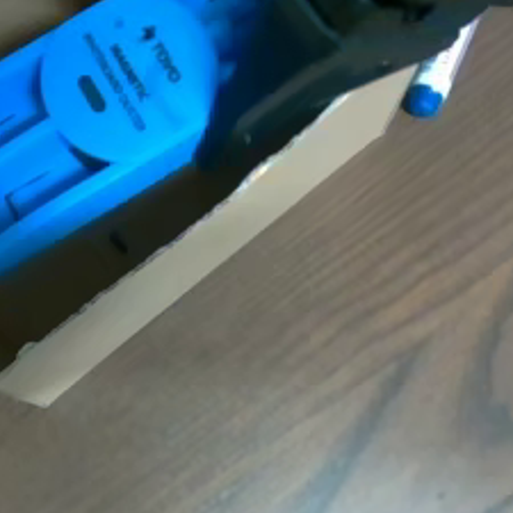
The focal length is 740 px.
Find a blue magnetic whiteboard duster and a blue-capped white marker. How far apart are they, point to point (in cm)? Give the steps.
Blue magnetic whiteboard duster: at (69, 128), depth ≈ 21.9 cm
Blue-capped white marker: at (429, 92), depth ≈ 31.5 cm
Gap across the image ≈ 14.8 cm
Depth gap = 31.5 − 21.9 = 9.6 cm
Total distance = √(gap across the image² + depth gap²) = √(14.8² + 9.6²) = 17.6 cm
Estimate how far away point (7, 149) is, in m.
0.225
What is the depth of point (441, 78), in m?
0.315
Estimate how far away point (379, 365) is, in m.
0.316
